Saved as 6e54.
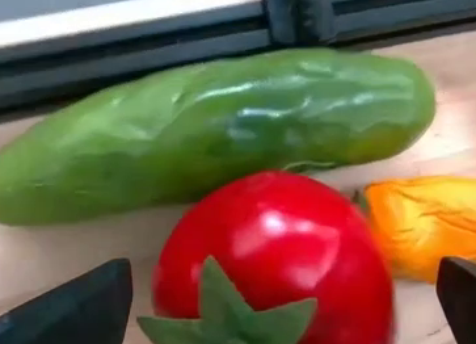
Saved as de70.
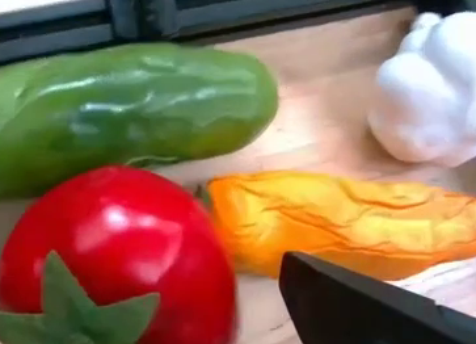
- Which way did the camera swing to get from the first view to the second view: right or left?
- Right.
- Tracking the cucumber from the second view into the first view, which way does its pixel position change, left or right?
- Right.
